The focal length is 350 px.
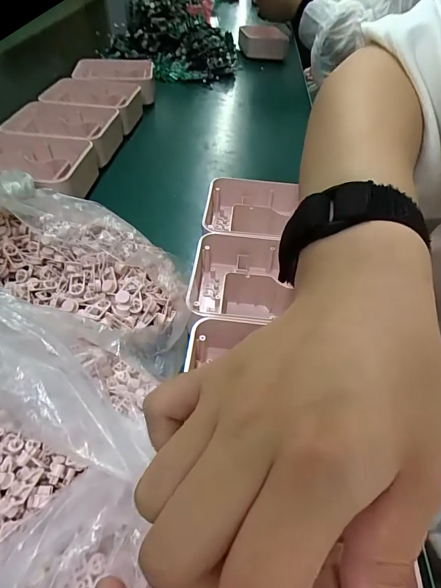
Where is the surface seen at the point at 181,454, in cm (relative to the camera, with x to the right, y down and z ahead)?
(-1.2, 4.9, 10.7)

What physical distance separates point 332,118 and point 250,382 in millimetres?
177

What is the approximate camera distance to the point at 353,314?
0.12 meters

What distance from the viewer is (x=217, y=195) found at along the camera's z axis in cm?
38.8

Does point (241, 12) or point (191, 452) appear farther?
point (241, 12)

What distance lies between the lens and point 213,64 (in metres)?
0.69

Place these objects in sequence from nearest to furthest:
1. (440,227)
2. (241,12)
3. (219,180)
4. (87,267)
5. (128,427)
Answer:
(128,427)
(440,227)
(87,267)
(219,180)
(241,12)

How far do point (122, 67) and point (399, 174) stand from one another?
52.6cm

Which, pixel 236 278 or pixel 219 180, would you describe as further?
pixel 219 180

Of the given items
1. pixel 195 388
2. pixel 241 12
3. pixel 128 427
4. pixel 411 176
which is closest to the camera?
pixel 195 388

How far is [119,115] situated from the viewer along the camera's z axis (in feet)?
1.56

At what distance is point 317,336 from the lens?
118mm

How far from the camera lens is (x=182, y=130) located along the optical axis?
1.782 feet

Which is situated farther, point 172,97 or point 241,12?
point 241,12

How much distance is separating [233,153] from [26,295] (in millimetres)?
348

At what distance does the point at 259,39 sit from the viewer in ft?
2.44

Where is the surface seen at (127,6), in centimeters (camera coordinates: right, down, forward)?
(-19.6, -60.5, 74.5)

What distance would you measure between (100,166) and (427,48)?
1.175 feet

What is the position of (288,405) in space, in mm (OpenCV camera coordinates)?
(19, 31, 100)

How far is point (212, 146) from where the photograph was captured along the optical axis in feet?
1.71

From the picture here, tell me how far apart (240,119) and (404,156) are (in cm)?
42.2

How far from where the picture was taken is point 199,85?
0.66 meters

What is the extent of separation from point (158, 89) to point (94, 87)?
0.516 feet
